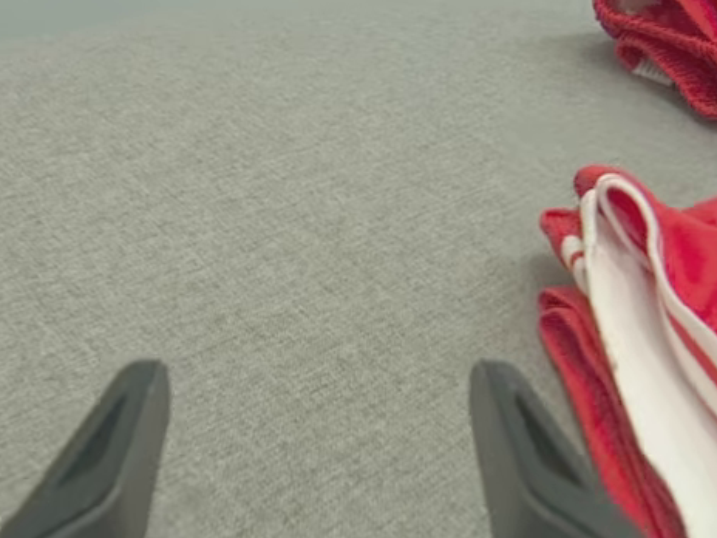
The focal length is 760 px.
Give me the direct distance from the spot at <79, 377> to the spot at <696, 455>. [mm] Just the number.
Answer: 140
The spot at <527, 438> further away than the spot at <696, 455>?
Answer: nope
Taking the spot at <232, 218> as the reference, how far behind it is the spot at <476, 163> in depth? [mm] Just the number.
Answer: 56
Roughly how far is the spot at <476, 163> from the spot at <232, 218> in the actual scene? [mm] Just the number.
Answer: 101
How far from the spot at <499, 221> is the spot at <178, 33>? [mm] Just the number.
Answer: 201
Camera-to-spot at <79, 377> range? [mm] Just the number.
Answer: 169
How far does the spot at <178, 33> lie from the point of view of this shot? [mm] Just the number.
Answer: 369
